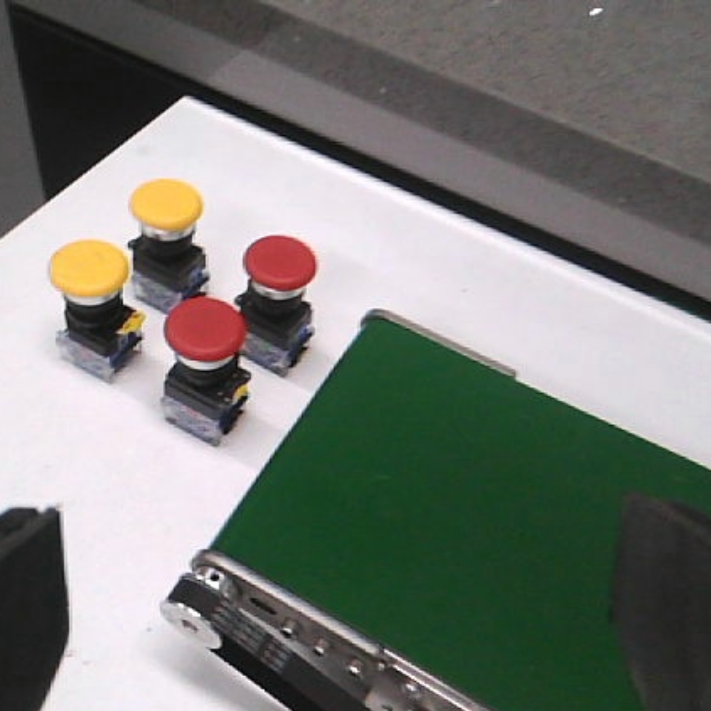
If the yellow button located at (164,203) were slid straight up to the top edge of the photo, would it still be in the right half?
Answer: no
To tow the yellow button located at (164,203) farther from the red button located at (280,261), which way should the robot drag it, right or left?
Answer: left
